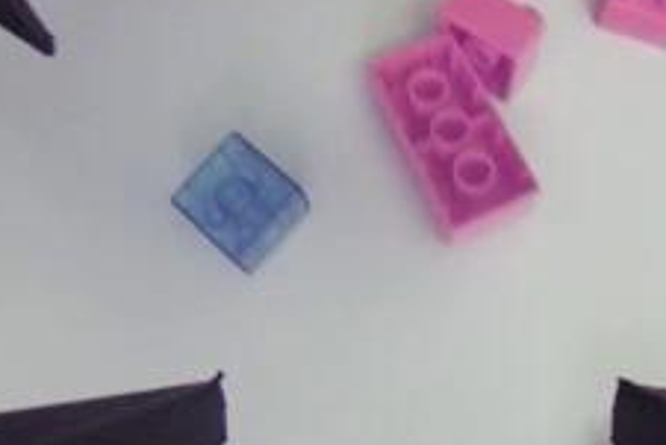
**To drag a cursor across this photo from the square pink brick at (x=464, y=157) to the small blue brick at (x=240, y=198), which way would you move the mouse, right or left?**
Left.

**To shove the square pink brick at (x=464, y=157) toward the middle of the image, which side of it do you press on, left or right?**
Right.

